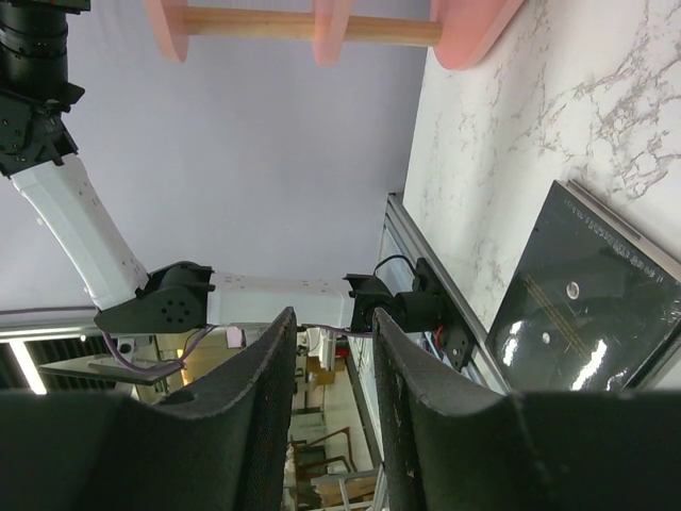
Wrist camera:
[request] Next: the spot at pixel [259, 256] or the spot at pixel [637, 210], which is closer to the camera?
[reply] The spot at pixel [637, 210], by the look of it.
[request] Relative to the camera, is the spot at pixel [115, 83] nearer than the spot at pixel [293, 473]? Reply YES or NO.
[reply] YES
[request] Estimate the distance from the camera to the spot at pixel [566, 49]. Measure in centimetres. A rough figure will do.
[reply] Looks like 36 centimetres.
[request] So how far is the spot at pixel [642, 338] from the spot at pixel [293, 473]? Measure in centimetres. A rough figure will do.
[reply] Approximately 504 centimetres.
